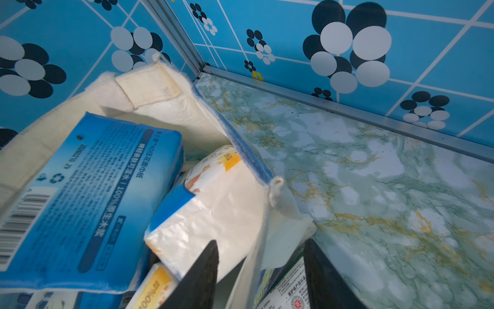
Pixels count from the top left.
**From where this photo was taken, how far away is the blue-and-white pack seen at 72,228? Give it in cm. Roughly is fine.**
Around 13 cm.

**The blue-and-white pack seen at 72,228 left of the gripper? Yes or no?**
Yes.

